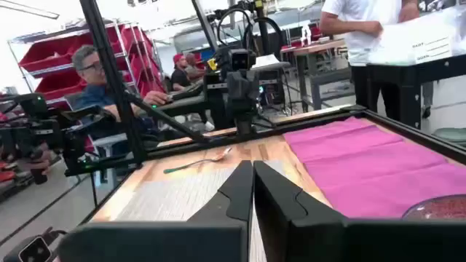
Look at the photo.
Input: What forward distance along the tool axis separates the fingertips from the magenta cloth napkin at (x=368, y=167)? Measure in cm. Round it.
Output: 31
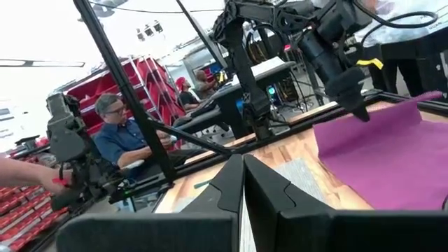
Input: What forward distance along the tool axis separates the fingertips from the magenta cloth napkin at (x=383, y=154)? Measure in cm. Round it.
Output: 29
